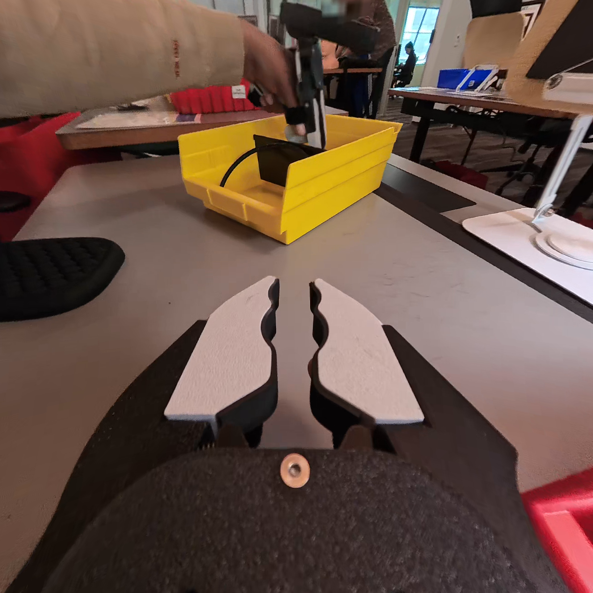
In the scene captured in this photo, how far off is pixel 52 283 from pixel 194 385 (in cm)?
28.1

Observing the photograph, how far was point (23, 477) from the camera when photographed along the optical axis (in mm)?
148

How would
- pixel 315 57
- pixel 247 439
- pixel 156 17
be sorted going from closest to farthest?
pixel 247 439
pixel 156 17
pixel 315 57

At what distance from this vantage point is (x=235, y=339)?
0.086 m

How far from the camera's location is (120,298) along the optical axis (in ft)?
0.854

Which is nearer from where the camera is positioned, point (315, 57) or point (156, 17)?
point (156, 17)

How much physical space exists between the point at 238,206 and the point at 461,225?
324 millimetres

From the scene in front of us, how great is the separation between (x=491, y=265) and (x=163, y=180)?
58.4 cm

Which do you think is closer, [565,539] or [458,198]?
[565,539]

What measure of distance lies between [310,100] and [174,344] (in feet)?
1.333

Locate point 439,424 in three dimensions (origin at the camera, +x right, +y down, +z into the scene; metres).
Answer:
(0.036, 0.032, 0.062)

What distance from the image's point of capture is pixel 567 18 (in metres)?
0.254

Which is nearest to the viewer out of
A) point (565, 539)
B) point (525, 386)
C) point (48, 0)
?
point (565, 539)

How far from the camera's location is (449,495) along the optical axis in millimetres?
47

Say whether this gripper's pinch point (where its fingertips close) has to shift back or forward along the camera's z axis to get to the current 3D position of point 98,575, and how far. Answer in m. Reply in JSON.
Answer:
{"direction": "back", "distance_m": 0.107}

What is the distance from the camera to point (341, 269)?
0.295m

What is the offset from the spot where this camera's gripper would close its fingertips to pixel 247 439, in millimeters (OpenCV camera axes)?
(-31, 102, 19)

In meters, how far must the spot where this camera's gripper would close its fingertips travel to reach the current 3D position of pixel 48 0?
0.341

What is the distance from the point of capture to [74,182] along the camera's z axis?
506 millimetres

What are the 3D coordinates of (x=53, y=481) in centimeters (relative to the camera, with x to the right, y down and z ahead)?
(-14.4, 10.9, 14.7)

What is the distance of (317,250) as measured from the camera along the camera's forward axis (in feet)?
1.062

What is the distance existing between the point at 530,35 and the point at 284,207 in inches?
13.31

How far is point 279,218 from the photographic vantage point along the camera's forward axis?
28.7cm

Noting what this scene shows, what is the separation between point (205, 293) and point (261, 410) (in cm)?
21.5

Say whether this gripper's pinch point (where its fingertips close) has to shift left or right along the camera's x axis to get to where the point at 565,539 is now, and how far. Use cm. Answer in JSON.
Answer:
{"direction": "right", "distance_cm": 9.9}

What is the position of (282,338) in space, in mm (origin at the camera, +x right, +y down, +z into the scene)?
(-12, 37, 222)

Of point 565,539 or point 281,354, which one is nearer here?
point 565,539
